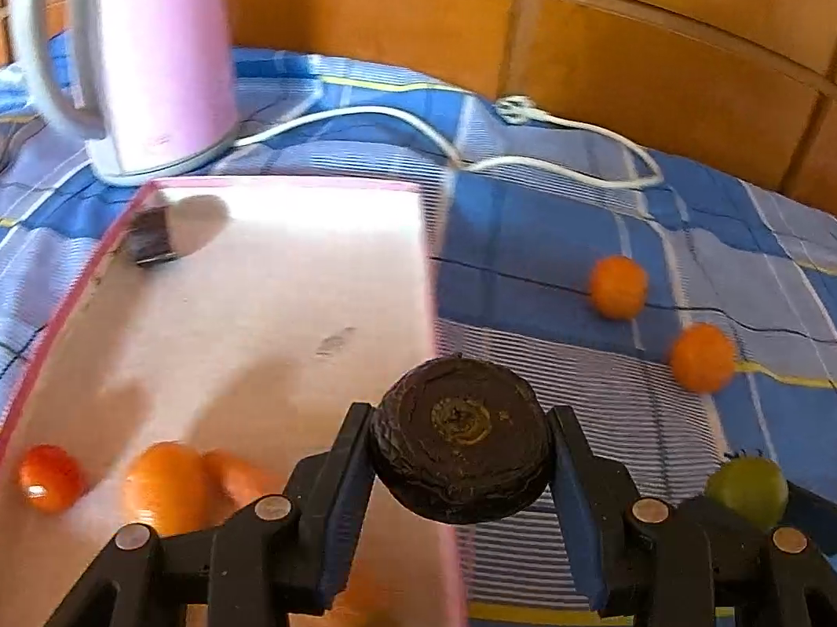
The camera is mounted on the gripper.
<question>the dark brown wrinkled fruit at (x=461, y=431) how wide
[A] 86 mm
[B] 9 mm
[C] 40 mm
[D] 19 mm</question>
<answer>[C]</answer>
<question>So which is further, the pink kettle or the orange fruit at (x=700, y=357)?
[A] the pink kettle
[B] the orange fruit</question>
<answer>[A]</answer>
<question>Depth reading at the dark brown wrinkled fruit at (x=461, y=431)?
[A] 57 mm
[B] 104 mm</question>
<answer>[B]</answer>
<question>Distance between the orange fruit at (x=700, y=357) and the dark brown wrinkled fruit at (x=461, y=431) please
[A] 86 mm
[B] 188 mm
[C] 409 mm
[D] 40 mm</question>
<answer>[B]</answer>
